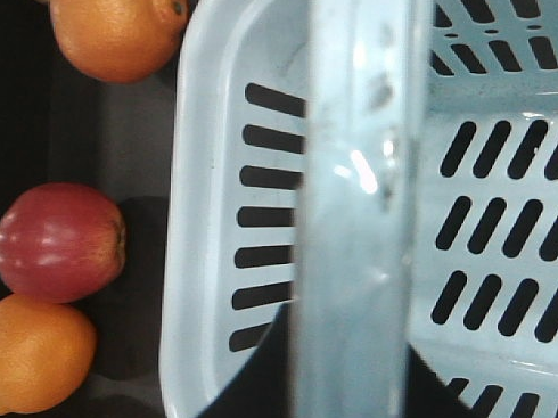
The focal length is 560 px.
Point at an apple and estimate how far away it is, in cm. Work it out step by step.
Position in the image: (59, 240)
Opposite edges: (59, 182), (59, 302)
Size in pixels = 302 - 182 = 120 px
Real size ~ 9.0 cm
Depth = focal length * real size / size in pixels = 560 * 9.0 / 120 = 42.0 cm
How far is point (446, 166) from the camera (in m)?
0.309
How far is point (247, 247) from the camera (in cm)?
22.9
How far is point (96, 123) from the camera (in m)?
0.505
